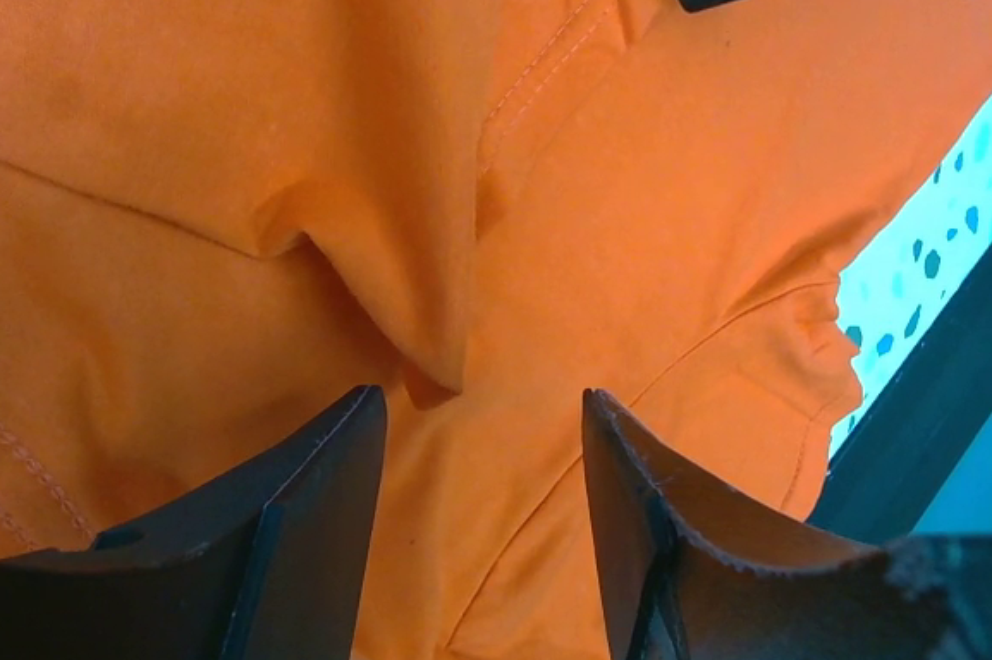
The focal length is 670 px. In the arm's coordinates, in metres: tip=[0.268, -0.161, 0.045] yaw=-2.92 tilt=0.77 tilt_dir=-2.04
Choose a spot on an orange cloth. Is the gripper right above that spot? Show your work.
Orange cloth: at (310, 133)
Spot straight below the gripper: (447, 374)
Gap right in the image: about -0.023 m
Gap up in the image: about 0.056 m
Image right, in the arm's axes = (cos(yaw), sin(yaw)) = (cos(-2.92), sin(-2.92)) = (-0.976, -0.220)
Image up, in the arm's axes = (-sin(yaw), cos(yaw)) = (0.220, -0.976)
Move = gap right * image right + gap up * image up = -0.023 * (-0.976, -0.220) + 0.056 * (0.220, -0.976) = (0.035, -0.050) m
New position = tip + move = (0.268, -0.161) + (0.035, -0.050) = (0.303, -0.211) m
Distance to move = sqrt(0.035^2 + (-0.050)^2) = 0.061 m
Lined up (within 0.02 m)? 0.061 >= 0.02, so no
